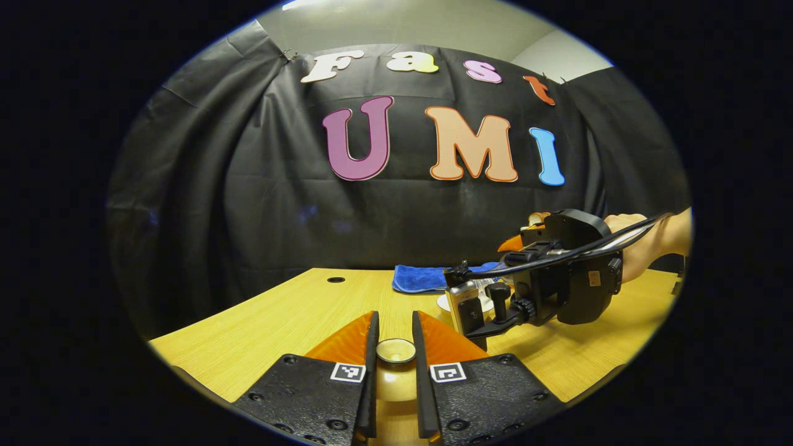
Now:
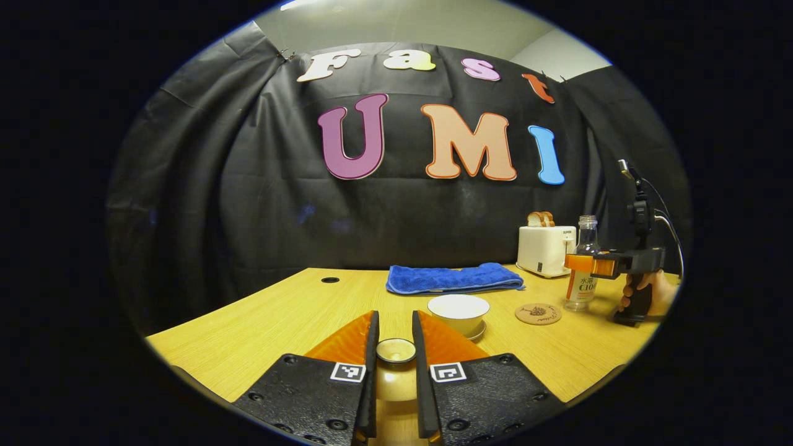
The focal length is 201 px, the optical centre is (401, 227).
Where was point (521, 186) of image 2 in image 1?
[522, 187]
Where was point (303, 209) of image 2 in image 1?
[308, 209]
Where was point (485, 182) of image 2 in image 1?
[487, 183]
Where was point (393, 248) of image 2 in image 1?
[397, 248]
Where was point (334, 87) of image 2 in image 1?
[338, 88]
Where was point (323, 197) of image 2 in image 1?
[327, 197]
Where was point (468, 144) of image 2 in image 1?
[471, 145]
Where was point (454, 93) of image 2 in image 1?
[457, 95]
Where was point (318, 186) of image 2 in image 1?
[322, 186]
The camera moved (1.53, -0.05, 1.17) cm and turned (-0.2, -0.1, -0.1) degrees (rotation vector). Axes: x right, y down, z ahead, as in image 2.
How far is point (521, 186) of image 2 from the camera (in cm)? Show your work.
Match in image 1: (522, 187)
Lens distortion: too large to triangulate
Depth by eye ≈ 60.2 cm
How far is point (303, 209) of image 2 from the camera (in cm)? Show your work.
Match in image 1: (308, 209)
Lens distortion: too large to triangulate
Depth by eye ≈ 61.8 cm
